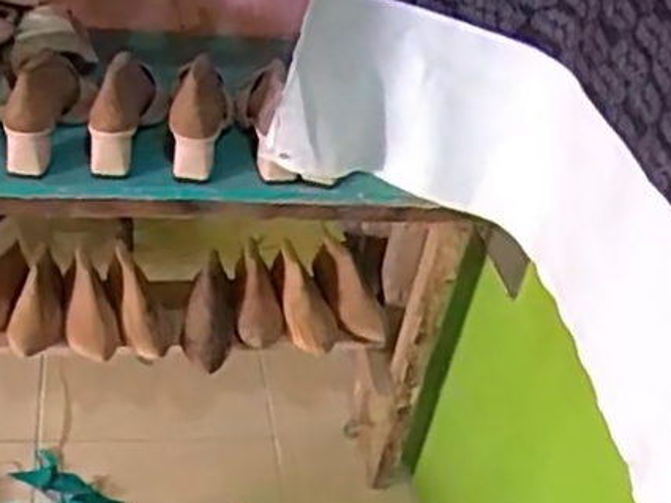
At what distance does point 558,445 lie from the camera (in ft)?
4.495

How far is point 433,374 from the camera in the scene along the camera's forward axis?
149.1cm

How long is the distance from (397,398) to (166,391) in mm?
450

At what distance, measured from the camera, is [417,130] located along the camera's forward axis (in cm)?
125.3

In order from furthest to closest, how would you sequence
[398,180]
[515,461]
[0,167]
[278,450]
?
[278,450] → [515,461] → [398,180] → [0,167]

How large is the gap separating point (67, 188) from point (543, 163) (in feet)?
1.897

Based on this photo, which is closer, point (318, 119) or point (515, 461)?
point (318, 119)

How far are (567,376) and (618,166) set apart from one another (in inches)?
11.41

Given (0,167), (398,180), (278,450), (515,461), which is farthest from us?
(278,450)

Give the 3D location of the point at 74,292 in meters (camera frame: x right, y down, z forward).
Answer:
(-0.405, 0.064, 1.529)

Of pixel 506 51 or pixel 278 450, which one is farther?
pixel 278 450

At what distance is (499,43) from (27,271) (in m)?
0.806

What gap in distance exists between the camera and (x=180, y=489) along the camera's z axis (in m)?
1.571

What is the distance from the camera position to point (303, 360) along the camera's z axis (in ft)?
6.072

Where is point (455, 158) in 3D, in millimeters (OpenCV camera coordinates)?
(148, -116, 1263)

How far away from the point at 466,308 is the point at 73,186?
56.3cm

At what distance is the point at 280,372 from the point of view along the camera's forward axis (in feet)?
5.963

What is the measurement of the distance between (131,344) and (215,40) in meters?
0.487

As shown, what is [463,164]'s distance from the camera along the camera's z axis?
1266 millimetres

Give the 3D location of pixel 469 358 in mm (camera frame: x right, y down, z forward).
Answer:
(188, 151, 1439)

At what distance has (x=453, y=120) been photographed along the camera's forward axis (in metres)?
1.250

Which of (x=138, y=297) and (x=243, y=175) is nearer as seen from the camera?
(x=243, y=175)

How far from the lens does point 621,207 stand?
1.192m
